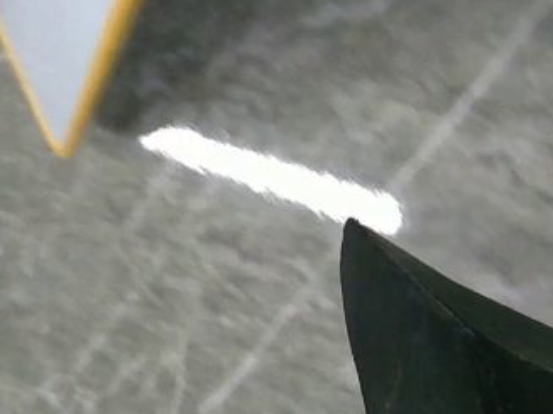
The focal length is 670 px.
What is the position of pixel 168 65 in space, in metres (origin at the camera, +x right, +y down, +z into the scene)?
(-0.061, -0.080, 0.364)

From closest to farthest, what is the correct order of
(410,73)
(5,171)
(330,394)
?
(410,73), (330,394), (5,171)

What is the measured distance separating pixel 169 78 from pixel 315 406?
0.645ft

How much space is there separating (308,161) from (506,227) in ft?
0.316

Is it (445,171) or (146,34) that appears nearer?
(445,171)

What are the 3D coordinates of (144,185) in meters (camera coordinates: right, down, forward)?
(-0.079, -0.013, 0.390)

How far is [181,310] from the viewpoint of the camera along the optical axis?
1.309 ft

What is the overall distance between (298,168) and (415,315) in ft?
0.805

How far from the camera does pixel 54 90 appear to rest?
0.313m

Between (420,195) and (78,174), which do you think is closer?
(420,195)

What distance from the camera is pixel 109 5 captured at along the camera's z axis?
0.677ft

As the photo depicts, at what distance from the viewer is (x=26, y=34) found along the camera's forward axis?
0.316 meters

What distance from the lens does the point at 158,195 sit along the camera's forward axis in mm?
387

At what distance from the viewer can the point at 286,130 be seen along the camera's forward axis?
1.128 feet

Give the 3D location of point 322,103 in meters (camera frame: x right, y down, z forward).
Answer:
(0.022, -0.051, 0.332)

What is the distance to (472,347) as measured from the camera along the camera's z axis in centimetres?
8.5

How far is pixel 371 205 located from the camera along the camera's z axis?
33.4 centimetres

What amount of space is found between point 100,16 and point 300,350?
0.221m

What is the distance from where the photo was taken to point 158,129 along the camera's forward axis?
14.84 inches

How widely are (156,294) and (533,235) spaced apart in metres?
0.212

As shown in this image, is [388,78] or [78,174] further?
[78,174]

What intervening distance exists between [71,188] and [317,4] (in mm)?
197

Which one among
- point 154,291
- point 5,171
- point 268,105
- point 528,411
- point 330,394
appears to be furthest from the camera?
point 5,171
